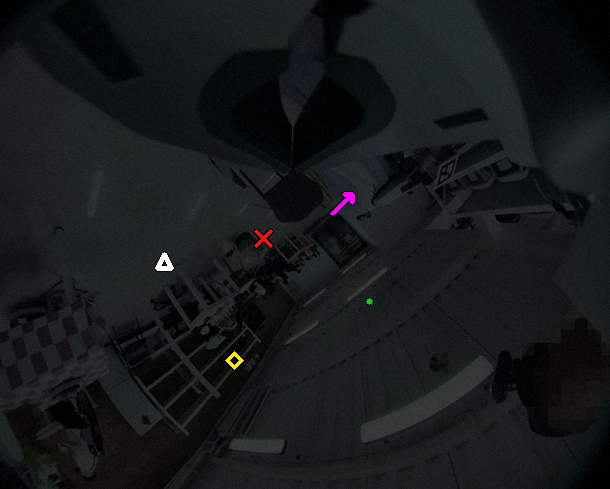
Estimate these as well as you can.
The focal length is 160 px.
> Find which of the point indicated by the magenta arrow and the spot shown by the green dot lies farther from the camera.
The spot shown by the green dot.
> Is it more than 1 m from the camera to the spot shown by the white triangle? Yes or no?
Yes.
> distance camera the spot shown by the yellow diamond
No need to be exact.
3.3 m.
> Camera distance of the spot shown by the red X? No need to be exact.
3.7 m.
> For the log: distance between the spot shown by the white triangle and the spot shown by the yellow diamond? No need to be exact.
3.3 m.
